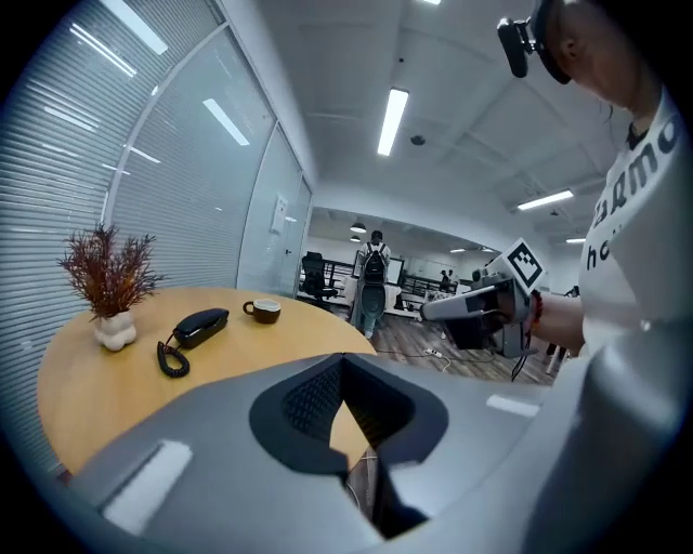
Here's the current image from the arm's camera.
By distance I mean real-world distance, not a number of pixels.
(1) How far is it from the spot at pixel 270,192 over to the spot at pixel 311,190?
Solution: approximately 5.5 ft
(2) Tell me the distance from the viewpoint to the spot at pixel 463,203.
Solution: approximately 10.6 ft
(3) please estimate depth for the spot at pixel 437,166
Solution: approximately 10.2 ft
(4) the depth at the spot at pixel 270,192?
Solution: approximately 5.2 ft
